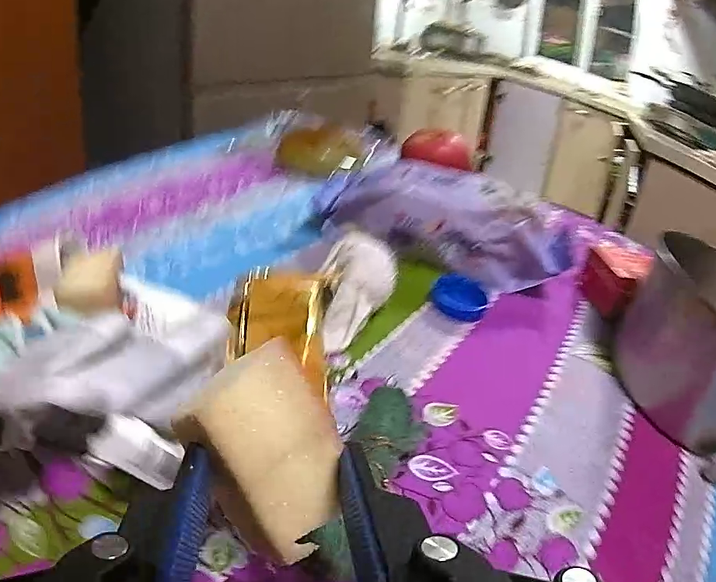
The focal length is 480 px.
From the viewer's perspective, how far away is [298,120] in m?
0.581

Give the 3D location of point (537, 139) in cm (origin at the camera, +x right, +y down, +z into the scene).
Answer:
(110.5, -91.5, 265.3)

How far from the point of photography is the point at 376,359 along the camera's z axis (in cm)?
26.2

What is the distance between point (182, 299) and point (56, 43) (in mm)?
761

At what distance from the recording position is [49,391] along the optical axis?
0.130 metres

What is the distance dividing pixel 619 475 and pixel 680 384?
69mm

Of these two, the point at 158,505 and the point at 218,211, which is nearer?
the point at 158,505

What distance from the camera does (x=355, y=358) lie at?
0.857 ft

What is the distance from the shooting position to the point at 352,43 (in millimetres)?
1024

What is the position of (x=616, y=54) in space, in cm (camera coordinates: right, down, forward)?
(183.4, -163.4, 264.8)

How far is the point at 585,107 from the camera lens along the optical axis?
2.419 metres

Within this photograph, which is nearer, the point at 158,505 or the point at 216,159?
the point at 158,505

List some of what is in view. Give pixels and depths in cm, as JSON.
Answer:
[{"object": "tablecloth", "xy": [509, 504], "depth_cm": 19.1}, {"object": "yellow sponge", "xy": [267, 435], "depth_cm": 11.0}]

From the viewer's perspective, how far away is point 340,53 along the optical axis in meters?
1.001

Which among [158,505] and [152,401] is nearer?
[158,505]

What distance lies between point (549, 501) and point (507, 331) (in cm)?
12.9

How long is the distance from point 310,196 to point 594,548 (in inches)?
14.67

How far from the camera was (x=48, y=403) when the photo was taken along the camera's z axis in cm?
12.7
